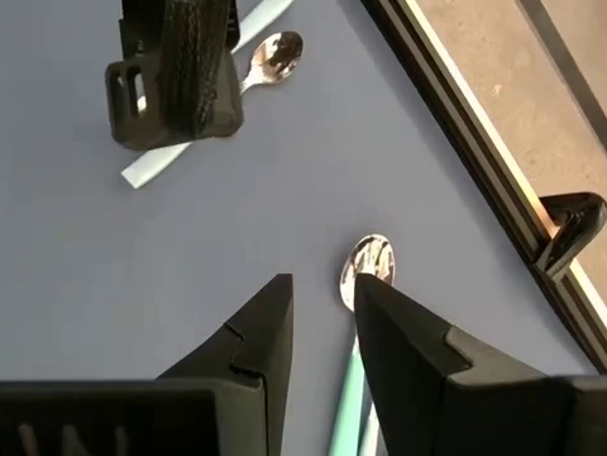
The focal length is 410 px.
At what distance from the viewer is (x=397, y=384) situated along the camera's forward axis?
7.9 cm

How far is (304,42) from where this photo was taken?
311 millimetres

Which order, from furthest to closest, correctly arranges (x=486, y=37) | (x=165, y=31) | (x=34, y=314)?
(x=486, y=37), (x=34, y=314), (x=165, y=31)

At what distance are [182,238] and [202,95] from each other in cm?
14.2

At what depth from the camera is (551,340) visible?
33.8 centimetres

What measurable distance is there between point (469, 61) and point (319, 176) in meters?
1.273

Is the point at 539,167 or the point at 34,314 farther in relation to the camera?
the point at 539,167

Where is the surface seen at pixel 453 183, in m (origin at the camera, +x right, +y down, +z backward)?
(0.119, -0.036, -0.330)

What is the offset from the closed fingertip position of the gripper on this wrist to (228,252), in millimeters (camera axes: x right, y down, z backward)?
(-61, -1, -179)

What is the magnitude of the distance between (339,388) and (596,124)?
5.200ft

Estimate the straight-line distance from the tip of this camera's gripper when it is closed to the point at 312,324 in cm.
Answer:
19.5

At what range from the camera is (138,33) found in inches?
6.81

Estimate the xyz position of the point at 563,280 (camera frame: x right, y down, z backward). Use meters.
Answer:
(0.204, 0.041, -0.325)

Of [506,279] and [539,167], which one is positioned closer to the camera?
[506,279]

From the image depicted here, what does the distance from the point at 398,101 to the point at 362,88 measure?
0.031 m

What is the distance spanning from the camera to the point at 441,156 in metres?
0.329

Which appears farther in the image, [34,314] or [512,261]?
[512,261]

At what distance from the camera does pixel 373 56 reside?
323mm

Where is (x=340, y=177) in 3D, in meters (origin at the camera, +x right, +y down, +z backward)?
(0.028, -0.037, -0.310)

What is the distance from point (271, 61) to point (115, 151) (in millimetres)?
126

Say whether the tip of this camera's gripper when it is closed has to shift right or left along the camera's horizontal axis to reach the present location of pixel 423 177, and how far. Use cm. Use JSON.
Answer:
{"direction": "right", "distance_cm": 8.5}

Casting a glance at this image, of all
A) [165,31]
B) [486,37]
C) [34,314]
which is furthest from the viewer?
[486,37]

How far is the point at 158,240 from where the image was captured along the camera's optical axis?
0.914 feet

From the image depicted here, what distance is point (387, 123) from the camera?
321mm

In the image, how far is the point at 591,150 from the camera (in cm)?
142.7

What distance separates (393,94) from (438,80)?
34 millimetres

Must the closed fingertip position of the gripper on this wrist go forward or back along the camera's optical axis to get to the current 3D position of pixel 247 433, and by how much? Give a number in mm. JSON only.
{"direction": "back", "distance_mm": 66}
